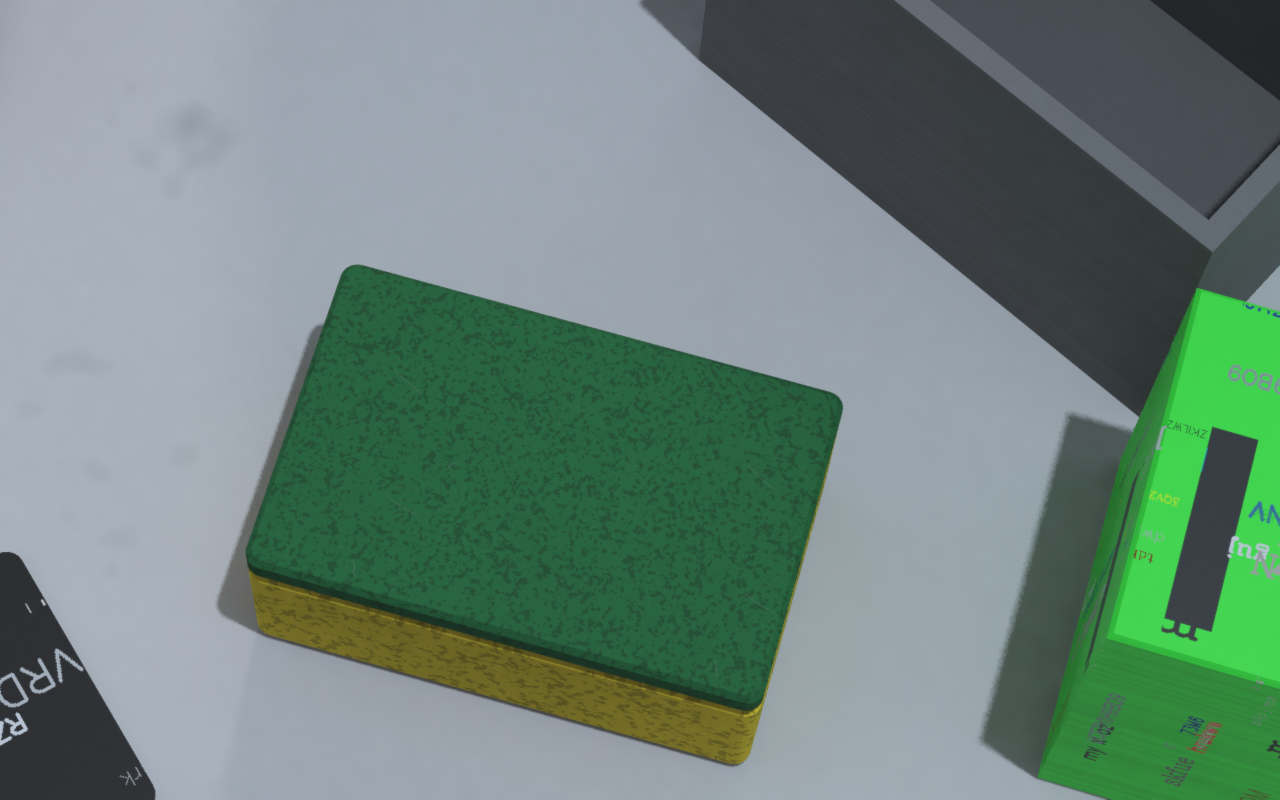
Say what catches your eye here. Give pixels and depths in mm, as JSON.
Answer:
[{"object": "sponge", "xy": [542, 512], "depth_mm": 578}]

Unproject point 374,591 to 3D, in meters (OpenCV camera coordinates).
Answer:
(-0.044, 0.031, 0.571)

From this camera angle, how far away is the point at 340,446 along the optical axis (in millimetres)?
581

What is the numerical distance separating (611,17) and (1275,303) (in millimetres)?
135

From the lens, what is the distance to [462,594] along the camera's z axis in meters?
0.57

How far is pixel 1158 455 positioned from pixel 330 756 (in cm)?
15.3

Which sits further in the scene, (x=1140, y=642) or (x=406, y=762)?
(x=406, y=762)

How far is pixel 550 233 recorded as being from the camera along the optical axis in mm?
638

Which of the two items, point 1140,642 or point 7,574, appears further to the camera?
point 7,574

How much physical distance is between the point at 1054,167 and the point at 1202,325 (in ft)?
0.15

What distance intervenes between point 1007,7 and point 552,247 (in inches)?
3.91

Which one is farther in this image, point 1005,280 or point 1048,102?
point 1005,280

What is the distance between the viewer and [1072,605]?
2.014 feet

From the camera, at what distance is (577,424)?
1.917 ft

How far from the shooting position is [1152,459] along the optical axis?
1.793 feet

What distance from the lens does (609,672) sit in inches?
22.51

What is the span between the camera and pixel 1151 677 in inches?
21.37

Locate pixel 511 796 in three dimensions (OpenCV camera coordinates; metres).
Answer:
(-0.022, 0.068, 0.596)
